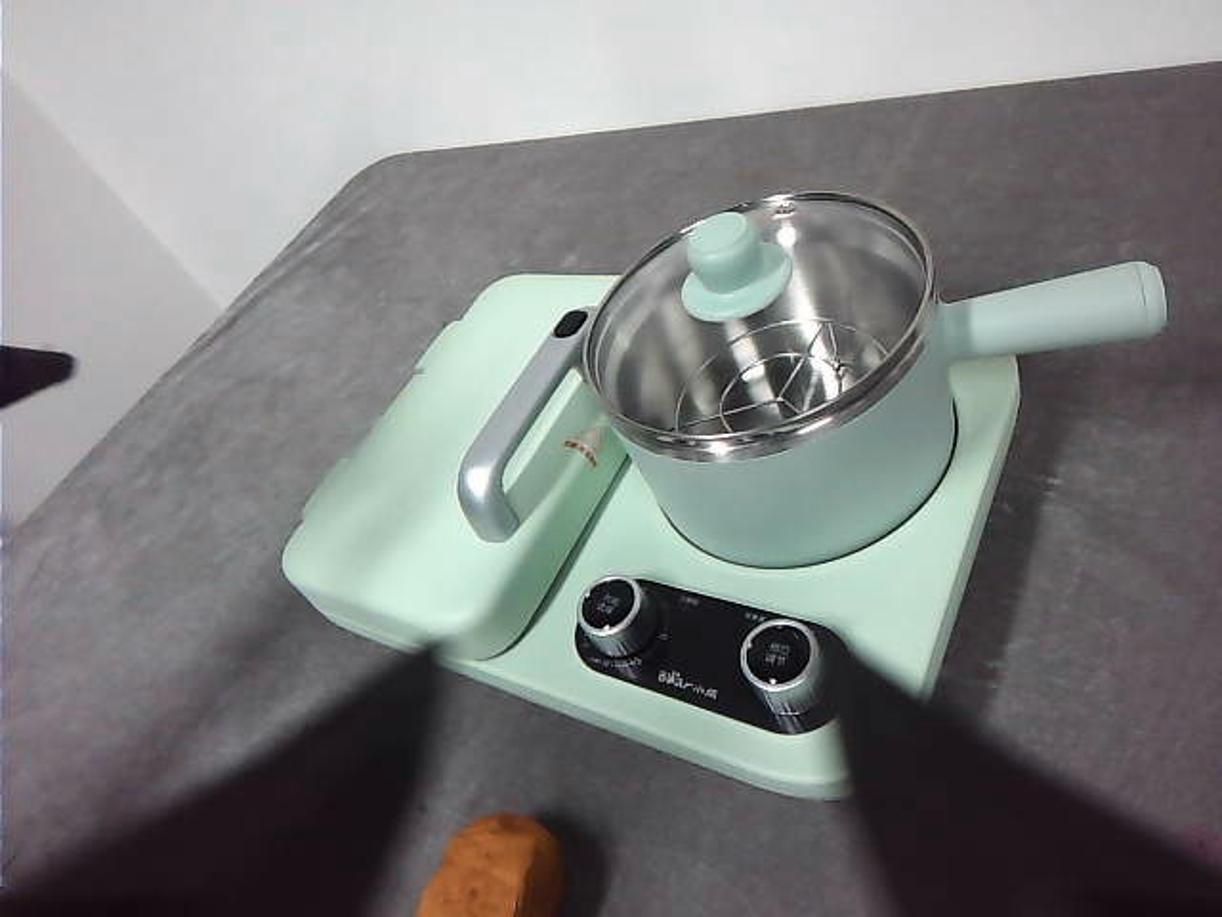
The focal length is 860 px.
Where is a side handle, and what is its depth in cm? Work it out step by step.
Pixel: (489, 514)
Opposite edges: (476, 532), (546, 338)
Apparent size = √((546 − 476)² + (532 − 338)²) = 206 px
True size ≈ 10.9 cm
Distance = focal length × true size / apparent size = 860 × 10.9 / 206 = 45.5 cm
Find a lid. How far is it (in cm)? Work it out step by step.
Pixel: (766, 323)
Opposite edges: (602, 400), (927, 248)
Apparent size = √((927 − 602)² + (400 − 248)²) = 359 px
True size ≈ 15.0 cm
Distance = focal length × true size / apparent size = 860 × 15.0 / 359 = 35.9 cm
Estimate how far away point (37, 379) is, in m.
0.355
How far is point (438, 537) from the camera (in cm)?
44.8
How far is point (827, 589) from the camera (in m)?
0.379
